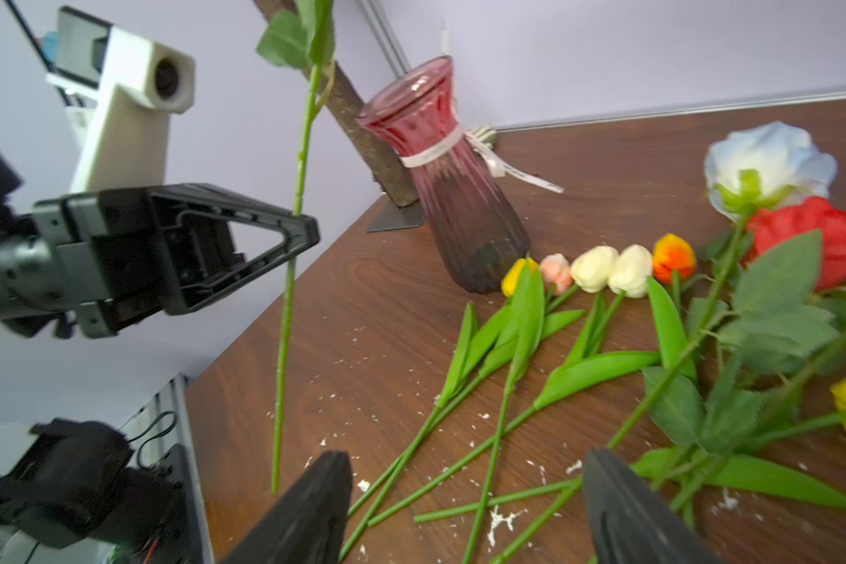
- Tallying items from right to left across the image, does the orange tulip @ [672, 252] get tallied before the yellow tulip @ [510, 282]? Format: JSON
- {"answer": "yes"}
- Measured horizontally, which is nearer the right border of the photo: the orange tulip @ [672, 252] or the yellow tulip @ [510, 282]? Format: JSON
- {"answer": "the orange tulip"}
